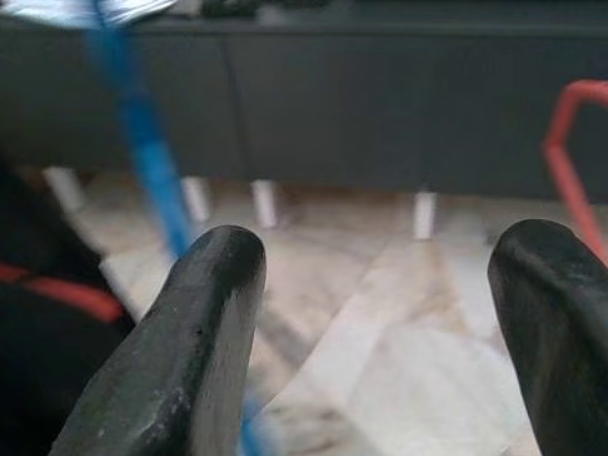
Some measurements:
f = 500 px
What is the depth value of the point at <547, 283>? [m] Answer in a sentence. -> From where the picture was taken, the point at <547, 283> is about 0.077 m away.
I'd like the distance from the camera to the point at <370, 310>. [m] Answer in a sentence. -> The depth of the point at <370, 310> is 1.033 m.
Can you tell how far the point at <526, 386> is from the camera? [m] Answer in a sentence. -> Seen from the camera, the point at <526, 386> lies at a depth of 0.083 m.
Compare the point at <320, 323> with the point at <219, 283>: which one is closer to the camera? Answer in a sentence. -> Measured from the camera, the closer of the point at <320, 323> and the point at <219, 283> is the point at <219, 283>.
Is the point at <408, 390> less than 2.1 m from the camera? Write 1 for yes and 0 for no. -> 1
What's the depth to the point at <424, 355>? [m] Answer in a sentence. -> The depth at the point at <424, 355> is 0.938 m.
